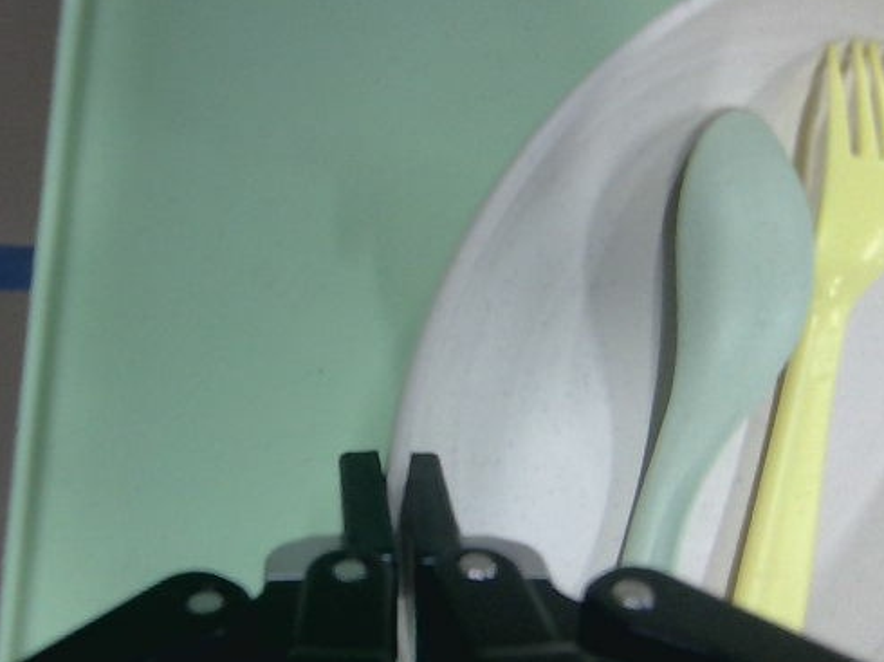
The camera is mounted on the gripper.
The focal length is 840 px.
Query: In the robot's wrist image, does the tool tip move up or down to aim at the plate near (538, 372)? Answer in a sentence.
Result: Seen from the hand camera, aiming at the plate near (538, 372) calls for a shift up.
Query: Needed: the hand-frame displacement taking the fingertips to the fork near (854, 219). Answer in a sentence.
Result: Reaching the fork near (854, 219) means the fingers travel 100 mm to the right, 52 mm up and 34 mm forward.
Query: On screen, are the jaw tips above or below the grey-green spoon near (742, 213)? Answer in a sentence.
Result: The jaw tips appear below the grey-green spoon near (742, 213) in the photo.
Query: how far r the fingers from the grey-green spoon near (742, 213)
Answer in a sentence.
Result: From the end effector fingertips to the grey-green spoon near (742, 213) it is 92 mm.
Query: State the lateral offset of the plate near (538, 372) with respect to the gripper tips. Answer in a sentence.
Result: With respect to the gripper tips, the lateral displacement of the plate near (538, 372) is 32 mm to the right.
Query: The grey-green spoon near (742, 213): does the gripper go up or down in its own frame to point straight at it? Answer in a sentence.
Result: In gripper coordinates, the vertical direction toward the grey-green spoon near (742, 213) is up.
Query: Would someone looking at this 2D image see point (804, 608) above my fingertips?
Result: No.
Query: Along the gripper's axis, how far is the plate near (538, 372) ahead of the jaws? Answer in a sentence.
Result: The approach depth from the fingertips to the plate near (538, 372) is about 24 mm.
